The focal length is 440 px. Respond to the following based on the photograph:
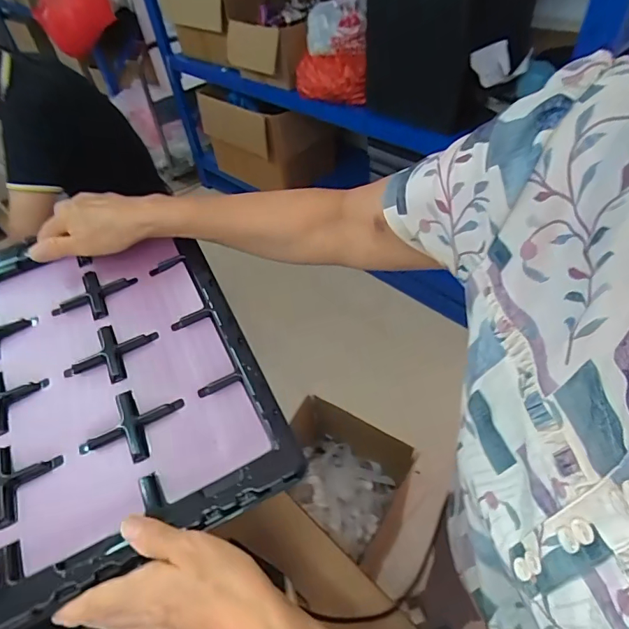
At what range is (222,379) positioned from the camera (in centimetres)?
39.7

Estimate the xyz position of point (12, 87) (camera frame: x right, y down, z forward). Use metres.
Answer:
(-0.662, -0.497, 0.965)

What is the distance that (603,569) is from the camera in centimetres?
22.2

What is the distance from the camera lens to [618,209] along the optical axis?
0.219 metres

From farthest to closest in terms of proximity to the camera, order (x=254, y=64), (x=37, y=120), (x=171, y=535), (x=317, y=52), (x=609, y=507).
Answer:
(x=254, y=64) → (x=317, y=52) → (x=37, y=120) → (x=171, y=535) → (x=609, y=507)

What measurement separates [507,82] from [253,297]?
32.78 inches

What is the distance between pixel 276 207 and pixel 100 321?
21.1 centimetres

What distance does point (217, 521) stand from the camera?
12.92 inches

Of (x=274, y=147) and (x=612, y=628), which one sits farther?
(x=274, y=147)

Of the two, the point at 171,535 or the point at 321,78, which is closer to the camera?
the point at 171,535

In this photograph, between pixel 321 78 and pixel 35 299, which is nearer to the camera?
pixel 35 299

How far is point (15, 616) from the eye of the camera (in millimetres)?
292

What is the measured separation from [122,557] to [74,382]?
16.9cm

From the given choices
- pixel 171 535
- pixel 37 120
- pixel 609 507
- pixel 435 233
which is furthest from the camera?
pixel 37 120

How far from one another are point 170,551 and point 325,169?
183.1cm

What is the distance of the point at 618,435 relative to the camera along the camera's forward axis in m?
0.204

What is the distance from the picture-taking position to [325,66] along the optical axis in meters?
1.389

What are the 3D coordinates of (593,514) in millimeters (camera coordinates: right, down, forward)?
(142, 102, 224)

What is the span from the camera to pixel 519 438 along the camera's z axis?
28.0 centimetres

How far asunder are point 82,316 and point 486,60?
114.7 cm

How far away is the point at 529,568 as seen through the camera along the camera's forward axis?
26.8 centimetres

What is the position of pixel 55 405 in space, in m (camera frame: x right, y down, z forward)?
(-0.233, 0.082, 0.396)

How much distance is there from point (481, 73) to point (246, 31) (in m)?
0.854
